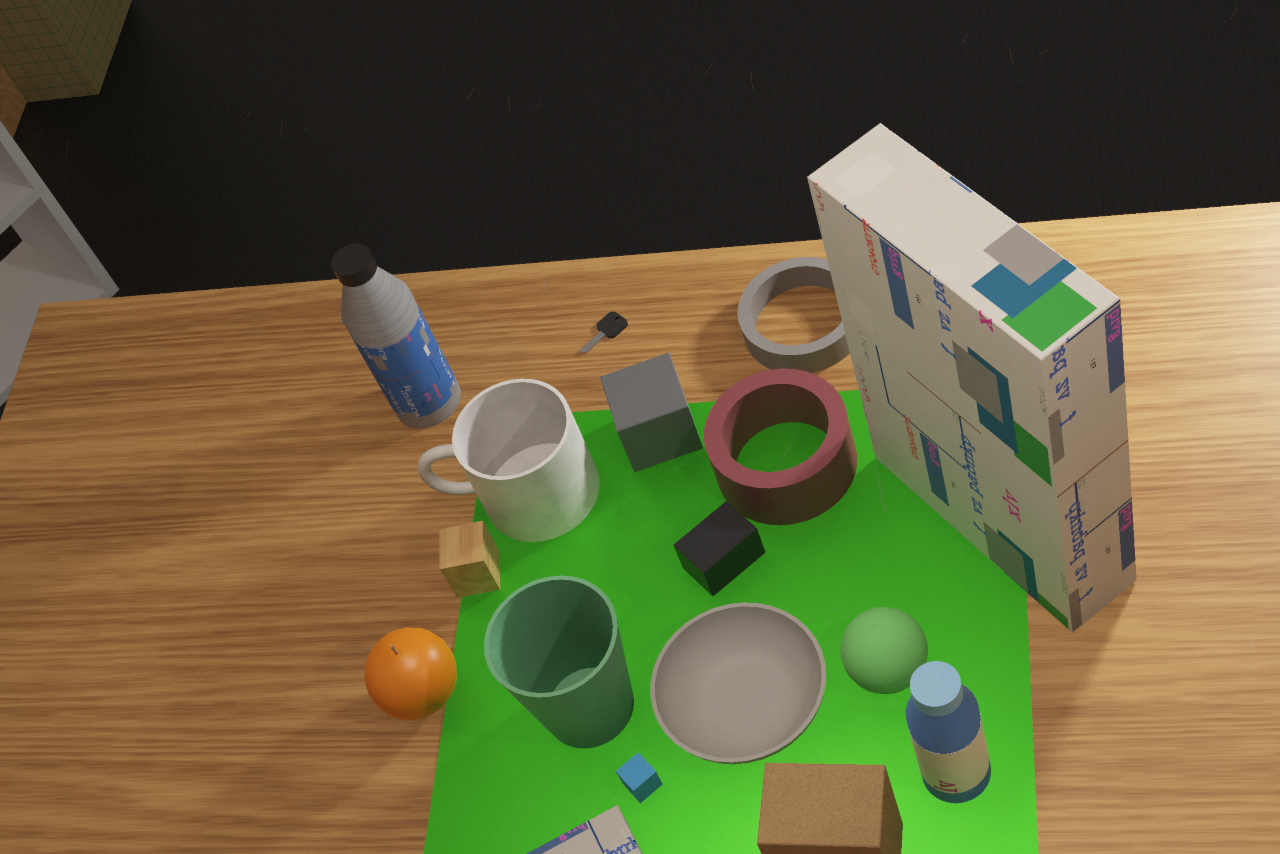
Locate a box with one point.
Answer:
(828, 810)

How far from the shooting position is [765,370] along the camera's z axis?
1.454 meters

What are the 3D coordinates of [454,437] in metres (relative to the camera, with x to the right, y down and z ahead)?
(-0.133, 0.008, 1.378)

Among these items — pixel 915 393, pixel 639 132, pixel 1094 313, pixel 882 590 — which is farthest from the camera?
pixel 639 132

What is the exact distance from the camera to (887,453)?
4.439 feet

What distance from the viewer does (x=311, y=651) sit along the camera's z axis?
140.2cm

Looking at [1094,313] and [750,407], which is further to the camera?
[750,407]

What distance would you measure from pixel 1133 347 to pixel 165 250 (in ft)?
6.679

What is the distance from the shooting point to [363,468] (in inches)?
58.67

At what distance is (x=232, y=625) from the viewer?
56.40 inches

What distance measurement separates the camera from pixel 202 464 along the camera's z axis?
153.2 centimetres

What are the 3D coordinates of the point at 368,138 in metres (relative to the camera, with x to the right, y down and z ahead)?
(-0.439, -0.467, 3.118)

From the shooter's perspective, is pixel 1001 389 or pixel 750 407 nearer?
pixel 1001 389

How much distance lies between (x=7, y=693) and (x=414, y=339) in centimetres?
40.6

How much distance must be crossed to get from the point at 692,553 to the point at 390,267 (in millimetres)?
1691

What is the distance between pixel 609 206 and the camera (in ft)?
9.527

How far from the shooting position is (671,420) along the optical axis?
138.9 centimetres

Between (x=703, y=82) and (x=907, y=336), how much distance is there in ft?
6.230
